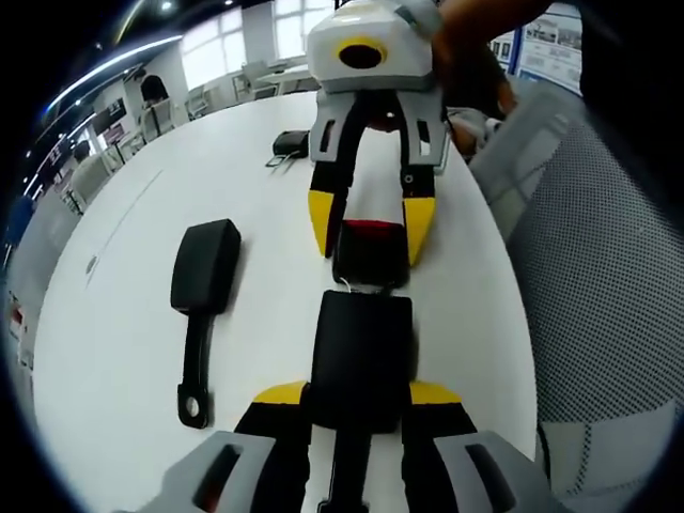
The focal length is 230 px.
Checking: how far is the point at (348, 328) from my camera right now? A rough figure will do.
That's 11 centimeters.
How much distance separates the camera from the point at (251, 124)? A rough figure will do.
It's roughly 36 centimeters from the lens.
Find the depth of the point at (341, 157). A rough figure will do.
15 centimeters or so.
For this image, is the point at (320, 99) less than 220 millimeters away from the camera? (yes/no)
yes
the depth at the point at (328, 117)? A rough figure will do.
Somewhere near 14 centimeters.
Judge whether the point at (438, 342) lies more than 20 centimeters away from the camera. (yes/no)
no
